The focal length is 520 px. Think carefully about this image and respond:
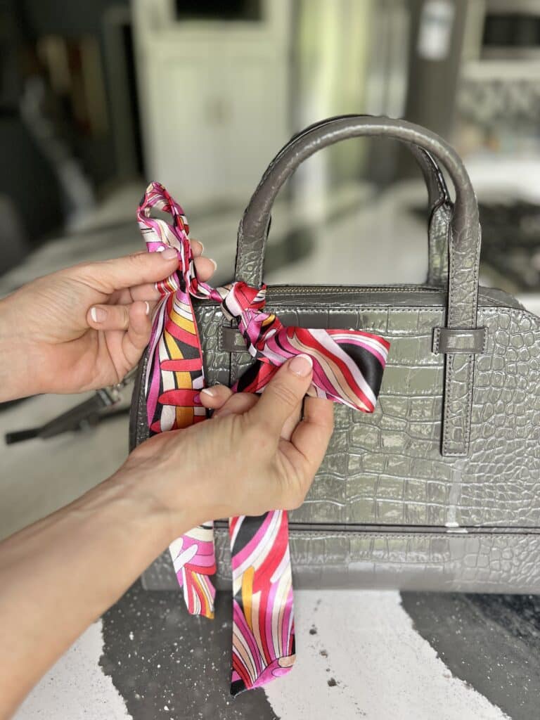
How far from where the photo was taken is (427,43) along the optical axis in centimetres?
373

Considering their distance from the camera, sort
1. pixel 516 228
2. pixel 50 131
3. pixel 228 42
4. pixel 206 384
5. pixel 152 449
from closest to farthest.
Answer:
pixel 152 449 < pixel 206 384 < pixel 516 228 < pixel 50 131 < pixel 228 42

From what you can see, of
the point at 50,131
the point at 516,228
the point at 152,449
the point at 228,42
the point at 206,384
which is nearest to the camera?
the point at 152,449

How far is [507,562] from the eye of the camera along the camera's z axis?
1.91 feet

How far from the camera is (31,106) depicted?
2.75 metres

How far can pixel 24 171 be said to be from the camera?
2.43 meters

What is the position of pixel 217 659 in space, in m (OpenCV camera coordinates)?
(-0.05, 0.31, 0.53)

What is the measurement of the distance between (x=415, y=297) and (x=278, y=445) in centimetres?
21

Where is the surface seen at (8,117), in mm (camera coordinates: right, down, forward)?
(-1214, -1129, 2404)

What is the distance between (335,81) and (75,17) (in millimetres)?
1921

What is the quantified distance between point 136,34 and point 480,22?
2.36m

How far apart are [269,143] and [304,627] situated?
146 inches

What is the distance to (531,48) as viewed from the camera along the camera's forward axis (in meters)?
3.72

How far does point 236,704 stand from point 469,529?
301mm

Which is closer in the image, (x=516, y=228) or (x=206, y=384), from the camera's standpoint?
(x=206, y=384)

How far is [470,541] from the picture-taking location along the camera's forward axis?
22.7 inches

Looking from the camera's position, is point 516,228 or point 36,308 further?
point 516,228

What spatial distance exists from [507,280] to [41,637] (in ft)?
5.53

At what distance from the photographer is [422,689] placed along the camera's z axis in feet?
1.65

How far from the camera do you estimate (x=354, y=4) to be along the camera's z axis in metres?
3.45

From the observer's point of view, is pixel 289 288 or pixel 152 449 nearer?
pixel 152 449

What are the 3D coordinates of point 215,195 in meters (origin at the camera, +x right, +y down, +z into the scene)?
(-0.41, -1.23, 3.88)

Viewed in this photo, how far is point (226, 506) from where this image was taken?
44cm
